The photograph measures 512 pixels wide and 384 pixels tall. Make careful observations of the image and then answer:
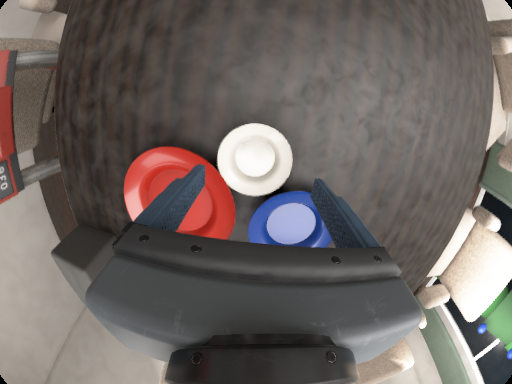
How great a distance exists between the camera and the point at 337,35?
7.34 inches

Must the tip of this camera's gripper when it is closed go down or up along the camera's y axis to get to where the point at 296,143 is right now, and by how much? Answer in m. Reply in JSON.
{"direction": "up", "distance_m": 0.057}

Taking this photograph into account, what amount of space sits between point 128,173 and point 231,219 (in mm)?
181

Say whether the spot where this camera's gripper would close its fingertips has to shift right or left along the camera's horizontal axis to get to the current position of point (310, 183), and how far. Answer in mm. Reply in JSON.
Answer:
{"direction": "right", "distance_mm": 80}

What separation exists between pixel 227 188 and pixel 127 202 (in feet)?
0.602

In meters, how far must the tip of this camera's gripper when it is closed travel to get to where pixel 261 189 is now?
0.058

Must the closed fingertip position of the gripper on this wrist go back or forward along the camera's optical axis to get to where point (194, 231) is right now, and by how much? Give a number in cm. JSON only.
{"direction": "forward", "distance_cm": 10.9}

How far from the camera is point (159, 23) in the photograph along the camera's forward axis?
0.178 m

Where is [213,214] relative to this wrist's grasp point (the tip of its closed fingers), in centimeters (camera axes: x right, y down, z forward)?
(-7.2, 4.8, 8.8)

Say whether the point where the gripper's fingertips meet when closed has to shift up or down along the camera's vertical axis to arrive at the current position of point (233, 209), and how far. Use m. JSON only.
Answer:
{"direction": "down", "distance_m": 0.037}

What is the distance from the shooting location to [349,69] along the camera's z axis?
8.19 inches

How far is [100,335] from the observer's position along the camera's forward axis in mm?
1448

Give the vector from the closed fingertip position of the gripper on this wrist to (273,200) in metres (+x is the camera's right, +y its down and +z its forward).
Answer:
(0.021, 0.024, 0.061)

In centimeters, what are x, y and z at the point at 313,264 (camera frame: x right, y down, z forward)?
(2.3, 2.9, 7.0)

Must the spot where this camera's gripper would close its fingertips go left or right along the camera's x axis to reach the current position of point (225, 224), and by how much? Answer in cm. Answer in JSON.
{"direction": "left", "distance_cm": 5.1}

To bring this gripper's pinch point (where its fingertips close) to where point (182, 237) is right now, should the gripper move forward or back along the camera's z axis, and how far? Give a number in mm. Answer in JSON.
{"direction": "back", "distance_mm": 133}

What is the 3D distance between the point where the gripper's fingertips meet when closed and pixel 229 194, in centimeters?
7.0

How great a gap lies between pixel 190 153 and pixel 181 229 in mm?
151

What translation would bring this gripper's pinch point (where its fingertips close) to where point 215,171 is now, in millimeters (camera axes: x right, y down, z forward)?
(-58, -16, 41)

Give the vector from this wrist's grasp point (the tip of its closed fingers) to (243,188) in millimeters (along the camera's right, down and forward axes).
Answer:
(-22, 7, 57)
